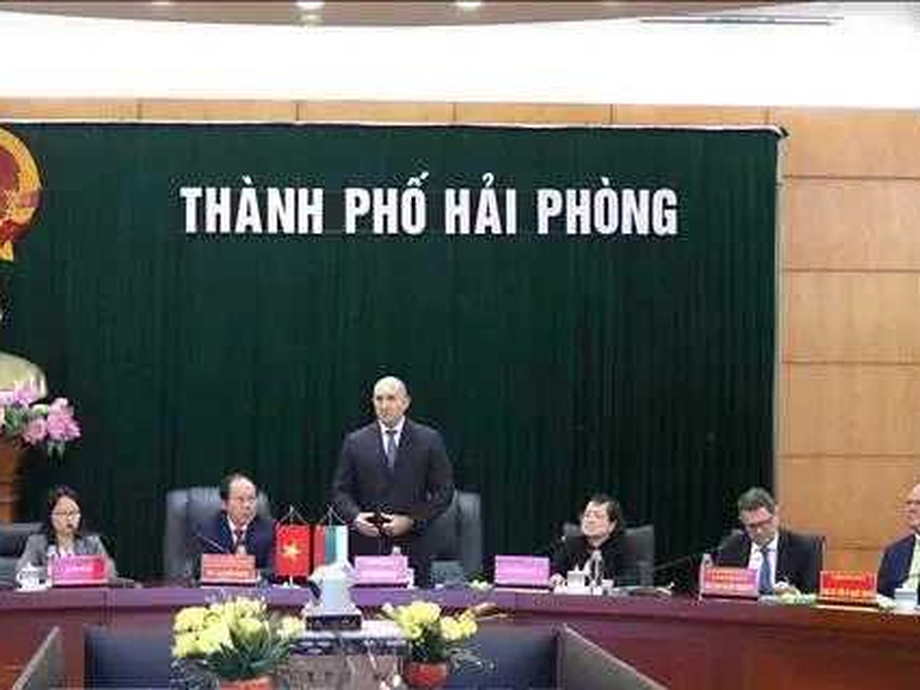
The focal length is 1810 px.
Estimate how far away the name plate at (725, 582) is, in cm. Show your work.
Edges: (699, 582), (757, 584)
Real size ≈ 23.5 cm
Apparent size = √((757 − 699)² + (584 − 582)²) = 58 px
Depth = focal length × real size / apparent size = 1810 × 23.5 / 58 = 733.4 cm
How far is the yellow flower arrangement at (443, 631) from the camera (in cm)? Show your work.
Edges: (381, 607), (484, 613)
Real size ≈ 27.5 cm
Apparent size = √((484 − 381)² + (613 − 607)²) = 103 px
Depth = focal length × real size / apparent size = 1810 × 27.5 / 103 = 483.3 cm
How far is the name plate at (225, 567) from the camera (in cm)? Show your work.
Edges: (199, 571), (258, 571)
Real size ≈ 25.0 cm
Apparent size = 258 − 199 = 59 px
Depth = focal length × real size / apparent size = 1810 × 25.0 / 59 = 766.9 cm
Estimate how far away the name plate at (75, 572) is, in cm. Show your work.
Edges: (48, 572), (111, 569)
Real size ≈ 26.1 cm
Apparent size = √((111 − 48)² + (572 − 569)²) = 63 px
Depth = focal length × real size / apparent size = 1810 × 26.1 / 63 = 749.9 cm
